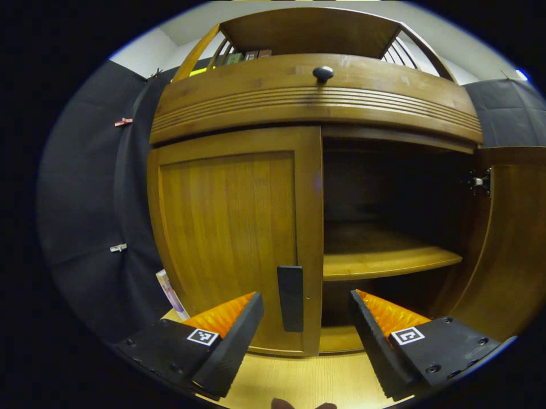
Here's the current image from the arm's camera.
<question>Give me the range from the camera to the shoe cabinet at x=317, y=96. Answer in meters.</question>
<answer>approximately 0.189 meters</answer>
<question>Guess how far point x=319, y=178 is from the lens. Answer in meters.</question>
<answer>approximately 0.209 meters</answer>
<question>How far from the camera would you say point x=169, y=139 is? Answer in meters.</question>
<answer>approximately 0.237 meters</answer>
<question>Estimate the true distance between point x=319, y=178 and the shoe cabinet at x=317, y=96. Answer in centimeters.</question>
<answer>approximately 12.3 centimeters</answer>
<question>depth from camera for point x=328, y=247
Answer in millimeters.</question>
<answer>approximately 339 millimeters</answer>
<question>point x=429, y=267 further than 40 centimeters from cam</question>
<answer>no</answer>
